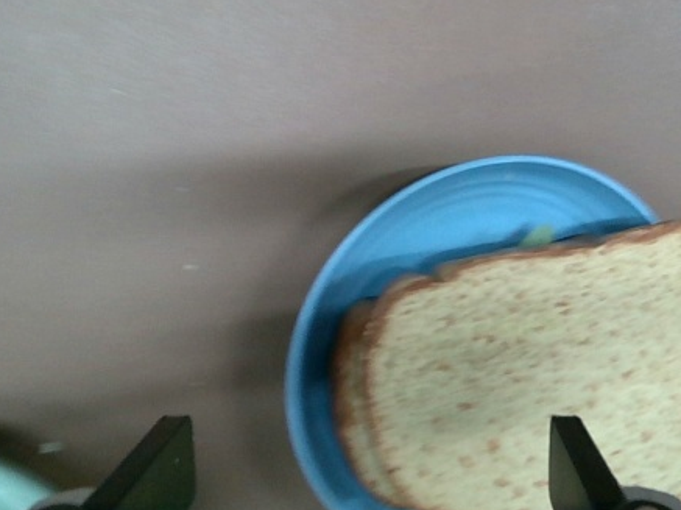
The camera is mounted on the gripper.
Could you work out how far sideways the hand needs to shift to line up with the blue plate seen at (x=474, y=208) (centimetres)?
Right 3.9 centimetres
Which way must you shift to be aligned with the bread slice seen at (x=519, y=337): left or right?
Right
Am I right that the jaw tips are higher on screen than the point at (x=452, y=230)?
No
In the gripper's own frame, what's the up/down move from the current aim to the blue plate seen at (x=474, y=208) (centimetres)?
Up 4.8 centimetres
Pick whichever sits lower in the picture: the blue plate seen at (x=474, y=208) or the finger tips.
The finger tips
